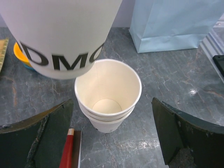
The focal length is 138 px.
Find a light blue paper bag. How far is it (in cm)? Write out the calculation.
Pixel: (175, 24)
Opposite edges: (130, 26), (213, 26)
Size in the image = 213 − 130 = 83 px
Physical size ≈ 23.4 cm
Depth = focal length × physical size ÷ size in the image = 138 × 23.4 ÷ 83 = 38.9 cm
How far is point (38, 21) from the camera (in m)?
0.068
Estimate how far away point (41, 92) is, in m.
0.328
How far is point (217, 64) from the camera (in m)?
0.410
